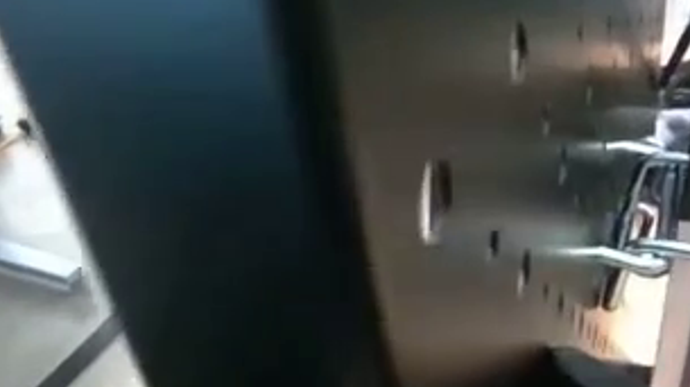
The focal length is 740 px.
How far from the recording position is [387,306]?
0.055 m

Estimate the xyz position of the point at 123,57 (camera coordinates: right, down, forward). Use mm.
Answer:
(-14, -8, 46)

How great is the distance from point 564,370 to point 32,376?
180.0cm

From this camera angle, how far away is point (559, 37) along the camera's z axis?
0.354 ft

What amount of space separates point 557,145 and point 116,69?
7.9 centimetres

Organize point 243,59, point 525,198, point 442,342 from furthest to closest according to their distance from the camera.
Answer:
point 525,198, point 442,342, point 243,59

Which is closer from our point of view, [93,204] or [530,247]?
[93,204]

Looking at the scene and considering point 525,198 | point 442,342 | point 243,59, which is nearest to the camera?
point 243,59

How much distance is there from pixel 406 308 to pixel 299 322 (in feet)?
0.034

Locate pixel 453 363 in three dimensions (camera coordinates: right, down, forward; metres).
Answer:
(0.010, 0.016, 0.069)

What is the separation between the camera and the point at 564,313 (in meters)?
0.120

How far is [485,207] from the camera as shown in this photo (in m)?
0.078

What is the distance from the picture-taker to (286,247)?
5.0 centimetres

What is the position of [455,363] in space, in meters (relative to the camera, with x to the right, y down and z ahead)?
(0.011, 0.016, 0.070)

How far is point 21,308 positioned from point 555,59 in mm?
2023

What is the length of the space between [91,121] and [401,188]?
0.023 m

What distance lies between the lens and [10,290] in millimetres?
1975

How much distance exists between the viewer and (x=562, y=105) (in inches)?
4.42

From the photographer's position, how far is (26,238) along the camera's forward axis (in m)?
2.191

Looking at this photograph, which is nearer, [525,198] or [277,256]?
[277,256]

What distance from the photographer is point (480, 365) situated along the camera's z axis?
0.256ft

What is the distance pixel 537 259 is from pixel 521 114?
0.022 meters
